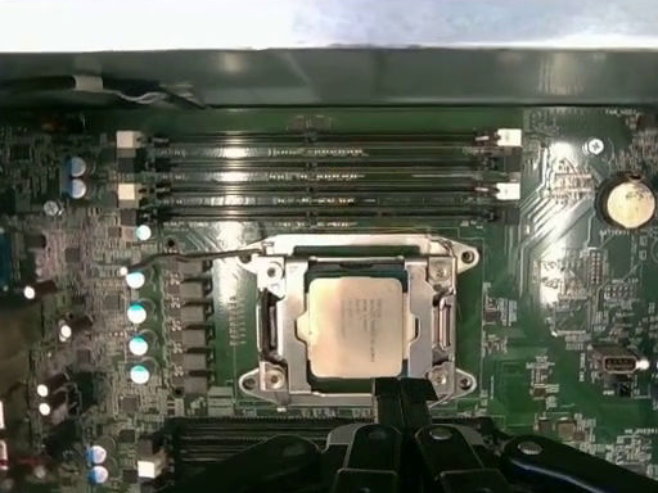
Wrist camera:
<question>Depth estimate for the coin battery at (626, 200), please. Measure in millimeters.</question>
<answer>about 210 millimeters</answer>
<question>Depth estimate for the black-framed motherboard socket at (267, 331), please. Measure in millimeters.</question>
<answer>about 217 millimeters</answer>
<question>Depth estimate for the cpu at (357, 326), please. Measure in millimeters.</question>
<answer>about 213 millimeters</answer>
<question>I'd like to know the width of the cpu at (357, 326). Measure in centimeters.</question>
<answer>about 4.5 centimeters</answer>
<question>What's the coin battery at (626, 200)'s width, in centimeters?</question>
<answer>about 2.4 centimeters</answer>
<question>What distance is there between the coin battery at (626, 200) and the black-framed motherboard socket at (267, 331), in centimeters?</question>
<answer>about 16.0 centimeters</answer>
